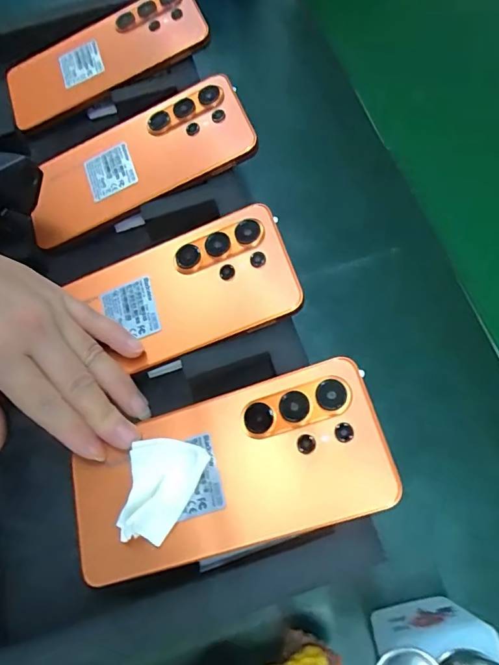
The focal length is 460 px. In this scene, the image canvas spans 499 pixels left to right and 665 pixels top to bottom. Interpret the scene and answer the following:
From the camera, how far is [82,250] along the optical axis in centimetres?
32.5

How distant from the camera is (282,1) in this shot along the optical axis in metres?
0.530

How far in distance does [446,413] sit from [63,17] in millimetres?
474

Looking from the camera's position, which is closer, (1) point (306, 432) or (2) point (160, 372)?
(1) point (306, 432)

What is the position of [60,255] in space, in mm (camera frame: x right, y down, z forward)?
(-134, -54, 322)

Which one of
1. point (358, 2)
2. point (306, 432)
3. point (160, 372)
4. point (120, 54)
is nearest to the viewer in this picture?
point (306, 432)

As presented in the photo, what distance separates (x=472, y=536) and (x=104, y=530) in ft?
0.789

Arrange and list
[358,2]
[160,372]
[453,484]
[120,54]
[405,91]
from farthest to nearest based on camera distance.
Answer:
[405,91], [358,2], [120,54], [453,484], [160,372]

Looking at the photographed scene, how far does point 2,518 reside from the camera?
10.29 inches

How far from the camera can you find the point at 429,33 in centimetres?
95.0

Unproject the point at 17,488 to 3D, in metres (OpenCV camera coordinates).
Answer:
(-0.135, 0.091, 0.266)

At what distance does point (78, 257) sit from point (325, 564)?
273 mm

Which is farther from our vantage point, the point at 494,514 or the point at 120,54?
the point at 120,54

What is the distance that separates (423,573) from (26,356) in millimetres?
283

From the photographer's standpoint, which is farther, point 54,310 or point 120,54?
point 120,54

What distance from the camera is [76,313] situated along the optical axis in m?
0.266

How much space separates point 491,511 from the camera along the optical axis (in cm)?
31.3

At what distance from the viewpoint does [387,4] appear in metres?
0.957

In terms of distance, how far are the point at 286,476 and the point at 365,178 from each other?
0.316 metres

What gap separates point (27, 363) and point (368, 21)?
1.128m

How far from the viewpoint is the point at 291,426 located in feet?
0.775

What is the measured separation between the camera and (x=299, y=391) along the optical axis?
239 millimetres

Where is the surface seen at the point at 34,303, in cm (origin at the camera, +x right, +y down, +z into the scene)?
(-11.8, -1.6, 24.9)
